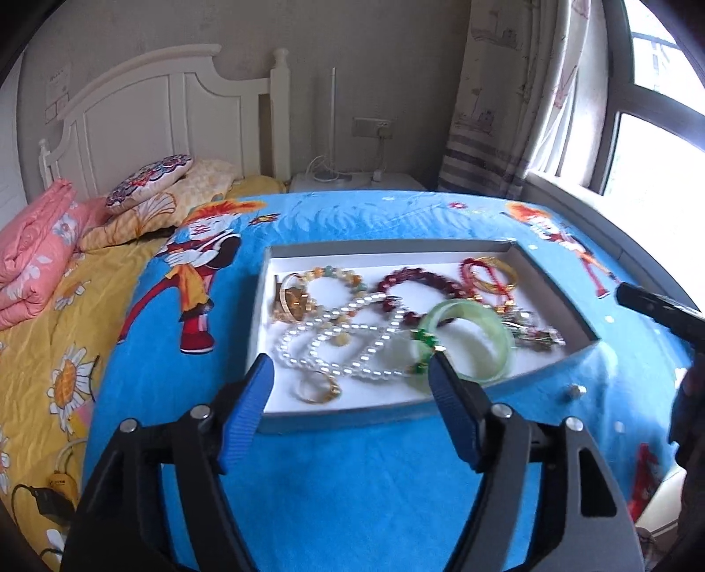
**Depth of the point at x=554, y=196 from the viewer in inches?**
21.6 inches.

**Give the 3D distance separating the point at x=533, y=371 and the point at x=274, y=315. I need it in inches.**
7.9 inches.

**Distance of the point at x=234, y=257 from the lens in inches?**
11.4 inches.

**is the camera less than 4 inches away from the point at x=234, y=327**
No.

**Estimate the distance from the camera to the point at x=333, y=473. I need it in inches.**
5.1 inches.

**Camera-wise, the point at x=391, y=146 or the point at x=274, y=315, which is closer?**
The point at x=274, y=315.

